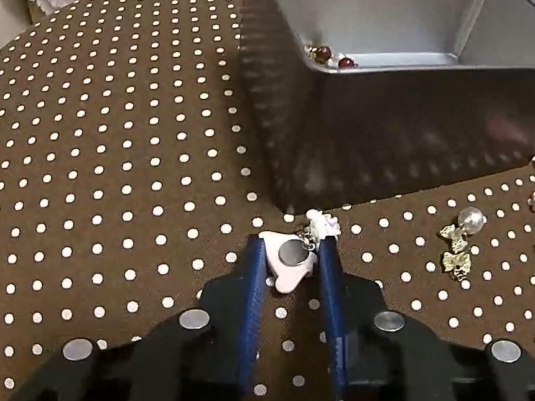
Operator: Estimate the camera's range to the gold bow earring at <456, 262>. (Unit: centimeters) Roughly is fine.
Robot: 13
